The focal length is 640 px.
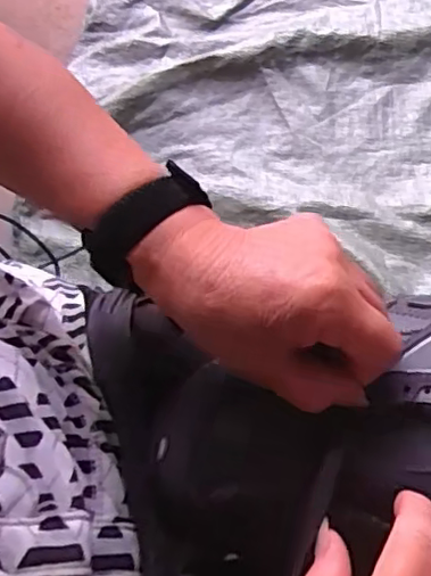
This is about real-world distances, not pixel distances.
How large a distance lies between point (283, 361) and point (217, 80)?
0.69 metres

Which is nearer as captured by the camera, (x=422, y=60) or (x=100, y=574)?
(x=100, y=574)

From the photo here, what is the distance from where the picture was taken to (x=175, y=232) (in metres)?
0.32

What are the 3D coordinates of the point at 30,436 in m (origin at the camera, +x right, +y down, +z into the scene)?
(-0.078, 0.060, 0.324)

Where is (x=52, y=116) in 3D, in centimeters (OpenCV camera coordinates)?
(-8.2, -8.9, 33.6)

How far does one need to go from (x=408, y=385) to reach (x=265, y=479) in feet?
0.27

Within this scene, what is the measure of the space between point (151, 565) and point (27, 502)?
9.6 cm

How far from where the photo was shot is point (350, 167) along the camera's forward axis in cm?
86.3

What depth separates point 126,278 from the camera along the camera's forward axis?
0.34m

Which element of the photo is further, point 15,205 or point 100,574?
point 15,205

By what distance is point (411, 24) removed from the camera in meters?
0.89

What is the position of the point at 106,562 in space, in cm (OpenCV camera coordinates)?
(-4.8, 12.5, 36.2)

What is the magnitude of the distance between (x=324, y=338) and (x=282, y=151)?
2.044ft

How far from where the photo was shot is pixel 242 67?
2.998 feet

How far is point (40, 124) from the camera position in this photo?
1.098 ft

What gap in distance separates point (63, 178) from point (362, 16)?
0.75 metres

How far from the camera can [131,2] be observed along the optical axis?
3.338ft

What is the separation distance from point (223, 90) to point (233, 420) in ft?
2.19

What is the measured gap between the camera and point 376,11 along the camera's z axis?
915 millimetres

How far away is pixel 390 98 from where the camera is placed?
0.88 metres
